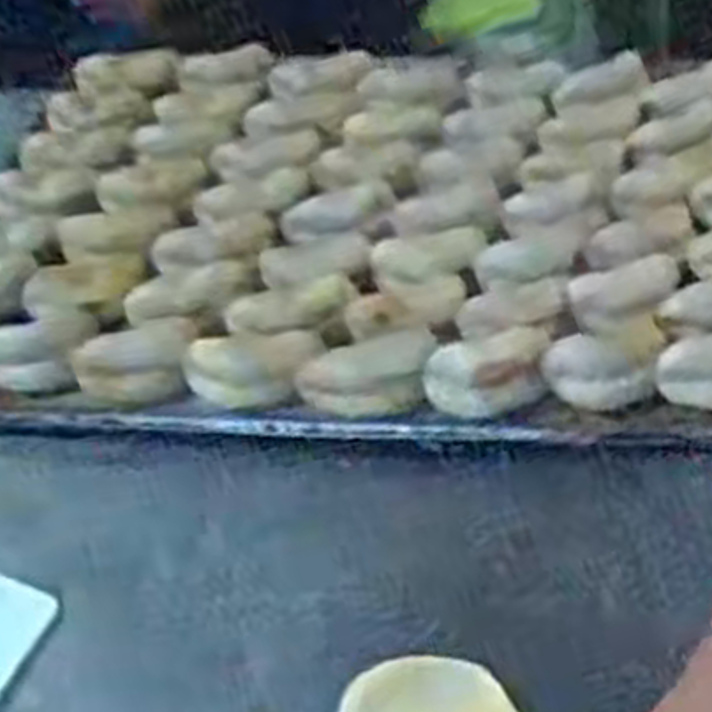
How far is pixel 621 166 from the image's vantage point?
2.211 ft

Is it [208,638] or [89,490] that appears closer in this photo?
[208,638]

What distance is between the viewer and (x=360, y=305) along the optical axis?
0.616 metres

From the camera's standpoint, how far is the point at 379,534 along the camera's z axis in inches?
20.95

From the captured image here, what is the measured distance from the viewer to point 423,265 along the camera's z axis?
642 millimetres

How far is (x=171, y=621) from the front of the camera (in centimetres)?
51.8

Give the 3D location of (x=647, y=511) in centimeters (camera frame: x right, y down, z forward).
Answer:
(11.3, 6.0, 51.5)

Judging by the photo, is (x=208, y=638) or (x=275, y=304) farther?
(x=275, y=304)

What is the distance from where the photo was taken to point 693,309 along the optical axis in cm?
58.2

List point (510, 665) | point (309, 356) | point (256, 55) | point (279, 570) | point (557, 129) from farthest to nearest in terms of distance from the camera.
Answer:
point (256, 55) > point (557, 129) > point (309, 356) > point (279, 570) > point (510, 665)

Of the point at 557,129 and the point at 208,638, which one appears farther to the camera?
the point at 557,129

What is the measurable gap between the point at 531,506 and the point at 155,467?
0.163m

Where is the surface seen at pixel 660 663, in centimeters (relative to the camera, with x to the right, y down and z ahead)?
(10.5, 10.6, 45.7)

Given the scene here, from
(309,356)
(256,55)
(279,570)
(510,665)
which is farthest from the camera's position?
(256,55)

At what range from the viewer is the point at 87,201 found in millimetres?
741

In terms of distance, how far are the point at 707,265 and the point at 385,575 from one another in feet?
0.710

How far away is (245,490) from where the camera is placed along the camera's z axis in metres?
0.567

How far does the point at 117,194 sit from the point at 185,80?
9.8 centimetres

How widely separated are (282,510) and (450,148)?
0.250 meters

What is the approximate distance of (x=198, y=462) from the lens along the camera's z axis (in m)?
0.582

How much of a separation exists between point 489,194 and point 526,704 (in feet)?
0.970

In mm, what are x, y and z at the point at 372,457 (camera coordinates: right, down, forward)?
(7, 43, 568)

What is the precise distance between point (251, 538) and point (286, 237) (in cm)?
19.9
